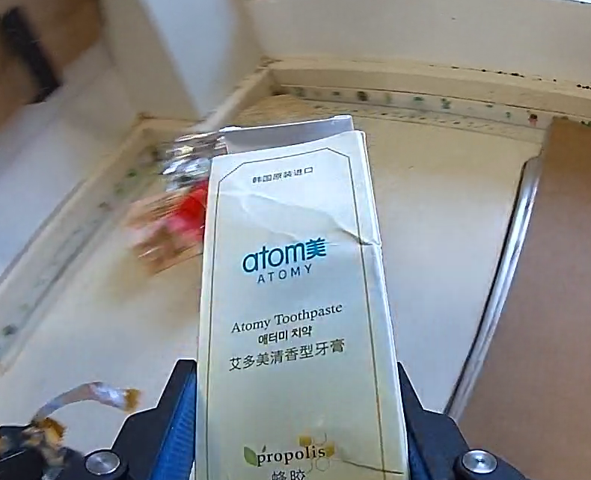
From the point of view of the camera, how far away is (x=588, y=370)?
0.188 metres

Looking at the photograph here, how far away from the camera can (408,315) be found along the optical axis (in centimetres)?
24.1

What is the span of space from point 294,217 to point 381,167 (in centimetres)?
20.9

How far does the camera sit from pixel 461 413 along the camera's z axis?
0.194 metres

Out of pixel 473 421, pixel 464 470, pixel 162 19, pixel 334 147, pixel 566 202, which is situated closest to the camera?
pixel 464 470

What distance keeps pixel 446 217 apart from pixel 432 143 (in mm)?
78

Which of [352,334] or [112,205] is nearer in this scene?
[352,334]

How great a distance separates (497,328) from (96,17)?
1.234ft

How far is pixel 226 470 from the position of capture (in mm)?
97

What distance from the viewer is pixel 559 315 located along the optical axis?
0.211 metres

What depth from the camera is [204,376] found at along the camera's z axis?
0.368ft

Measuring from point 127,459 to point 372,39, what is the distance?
0.358 metres

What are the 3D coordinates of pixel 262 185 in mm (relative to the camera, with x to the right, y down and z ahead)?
(-10, -17, 142)

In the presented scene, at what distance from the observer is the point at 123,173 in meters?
0.414

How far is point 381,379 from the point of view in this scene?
0.328ft

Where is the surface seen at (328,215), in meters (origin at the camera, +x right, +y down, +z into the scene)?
(0.009, -0.007, 0.130)

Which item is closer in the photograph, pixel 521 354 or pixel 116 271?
pixel 521 354

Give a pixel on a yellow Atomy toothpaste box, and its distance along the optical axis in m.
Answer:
(295, 289), 0.119 m
